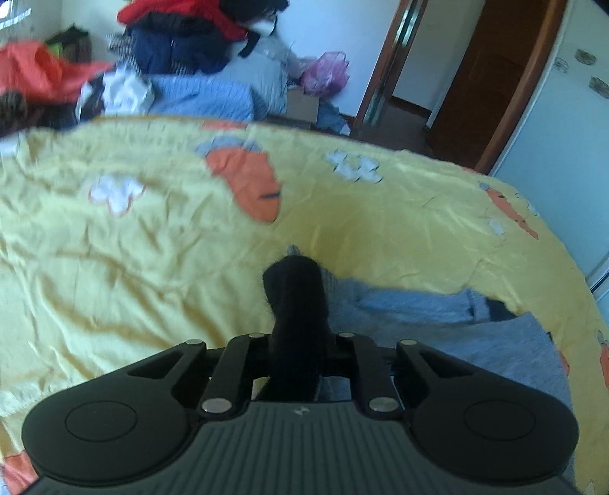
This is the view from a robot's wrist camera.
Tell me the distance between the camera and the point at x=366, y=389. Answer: 6.5 cm
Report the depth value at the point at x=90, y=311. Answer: 17.9 cm
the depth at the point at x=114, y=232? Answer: 23.4 cm
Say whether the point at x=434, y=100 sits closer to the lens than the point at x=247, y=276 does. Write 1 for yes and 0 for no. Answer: 0
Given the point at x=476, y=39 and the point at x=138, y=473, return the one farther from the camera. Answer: the point at x=476, y=39
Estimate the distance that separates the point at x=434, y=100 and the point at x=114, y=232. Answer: 424.3 cm
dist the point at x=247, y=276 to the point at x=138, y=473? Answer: 22.0 cm
